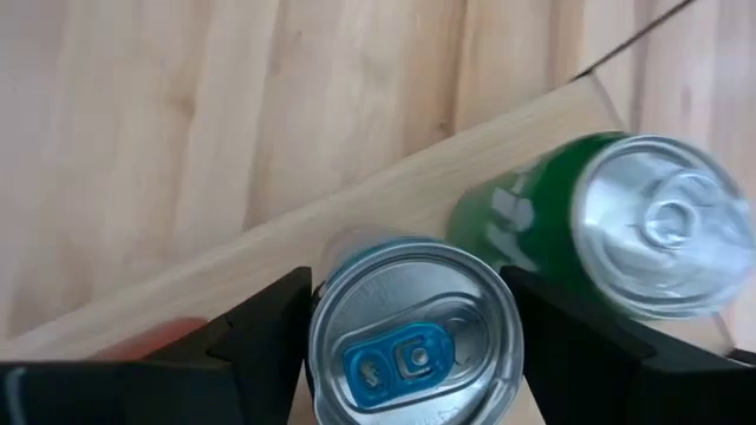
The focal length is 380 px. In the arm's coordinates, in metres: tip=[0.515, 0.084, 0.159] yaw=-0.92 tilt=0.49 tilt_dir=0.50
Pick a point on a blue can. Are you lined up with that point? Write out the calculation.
Blue can: at (414, 346)
Spot straight below the gripper: (413, 279)
Error right in the picture ≈ -0.005 m
Error up in the picture ≈ -0.014 m
Picture right, in the arm's axes = (cos(yaw), sin(yaw)) = (cos(-0.92), sin(-0.92)) = (0.606, -0.796)
Picture up, in the arm's axes = (-sin(yaw), cos(yaw)) = (0.796, 0.606)
Move = error right × picture right + error up × picture up = -0.005 × (0.606, -0.796) + (-0.014) × (0.796, 0.606) = (-0.014, -0.005) m
Target = tip + move = (0.515, 0.084) + (-0.014, -0.005) = (0.501, 0.079) m
Distance to move = √((-0.014)² + (-0.005)²) = 0.015 m
Lined up (within 0.02 m)? 0.015 < 0.02, so yes
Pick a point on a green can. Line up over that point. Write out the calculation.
Green can: at (597, 224)
Spot straight below the gripper: (413, 279)
Error right in the picture ≈ 0.052 m
Error up in the picture ≈ 0.015 m
Picture right, in the arm's axes = (cos(yaw), sin(yaw)) = (cos(-0.92), sin(-0.92)) = (0.606, -0.796)
Picture up, in the arm's axes = (-sin(yaw), cos(yaw)) = (0.796, 0.606)
Move = error right × picture right + error up × picture up = 0.052 × (0.606, -0.796) + 0.015 × (0.796, 0.606) = (0.043, -0.032) m
Target = tip + move = (0.515, 0.084) + (0.043, -0.032) = (0.558, 0.052) m
Distance to move = √(0.043² + (-0.032)²) = 0.054 m
Lined up before the move (within 0.02 m)? 0.054 ≥ 0.02, so no
